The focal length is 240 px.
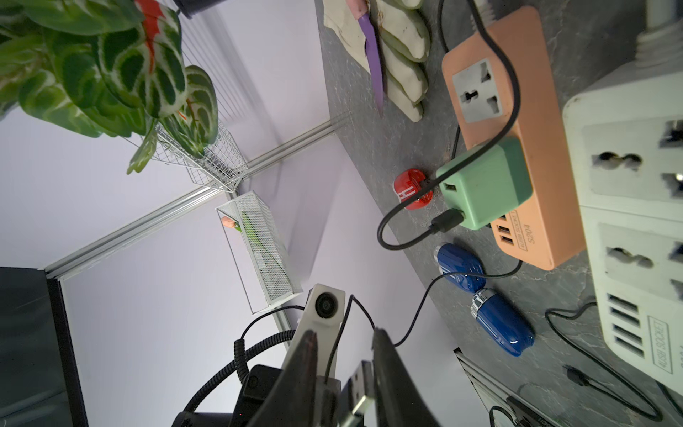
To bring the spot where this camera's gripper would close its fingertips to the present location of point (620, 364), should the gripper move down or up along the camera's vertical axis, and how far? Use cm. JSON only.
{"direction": "down", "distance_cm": 6.6}

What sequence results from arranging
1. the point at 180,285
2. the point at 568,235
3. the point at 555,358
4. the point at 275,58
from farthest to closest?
the point at 180,285
the point at 275,58
the point at 555,358
the point at 568,235

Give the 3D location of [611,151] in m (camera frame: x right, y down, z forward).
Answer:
(0.120, -0.023, 0.107)

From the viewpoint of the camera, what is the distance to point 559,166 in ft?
0.503

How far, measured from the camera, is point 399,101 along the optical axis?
29.4cm

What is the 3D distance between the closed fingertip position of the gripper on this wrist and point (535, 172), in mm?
151

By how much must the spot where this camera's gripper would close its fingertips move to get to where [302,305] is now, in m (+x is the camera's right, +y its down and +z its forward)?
(-0.117, 0.214, 0.597)

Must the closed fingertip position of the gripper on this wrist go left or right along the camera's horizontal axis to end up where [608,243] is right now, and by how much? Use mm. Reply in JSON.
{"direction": "right", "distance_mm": 139}

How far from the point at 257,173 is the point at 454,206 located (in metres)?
0.742

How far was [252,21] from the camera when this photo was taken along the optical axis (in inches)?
17.04

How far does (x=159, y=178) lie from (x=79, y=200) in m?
0.171

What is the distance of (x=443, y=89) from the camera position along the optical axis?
0.760ft

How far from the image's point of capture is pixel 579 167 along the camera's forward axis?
0.401 ft

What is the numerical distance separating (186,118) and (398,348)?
695 mm

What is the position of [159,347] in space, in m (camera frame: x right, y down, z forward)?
(-0.520, 0.370, 0.677)

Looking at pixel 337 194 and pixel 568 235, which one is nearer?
pixel 568 235

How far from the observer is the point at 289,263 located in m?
0.630

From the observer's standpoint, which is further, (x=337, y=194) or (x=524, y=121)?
(x=337, y=194)

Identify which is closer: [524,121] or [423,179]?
[524,121]

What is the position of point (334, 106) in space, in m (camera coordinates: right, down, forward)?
(-0.023, -0.249, 0.632)

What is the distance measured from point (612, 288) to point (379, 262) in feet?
1.930

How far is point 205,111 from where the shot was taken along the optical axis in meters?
0.174

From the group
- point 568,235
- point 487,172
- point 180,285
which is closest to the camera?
point 487,172

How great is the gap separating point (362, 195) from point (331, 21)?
0.457 m

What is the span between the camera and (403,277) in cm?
69.7

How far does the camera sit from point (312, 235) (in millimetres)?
743

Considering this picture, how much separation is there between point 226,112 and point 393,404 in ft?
2.133
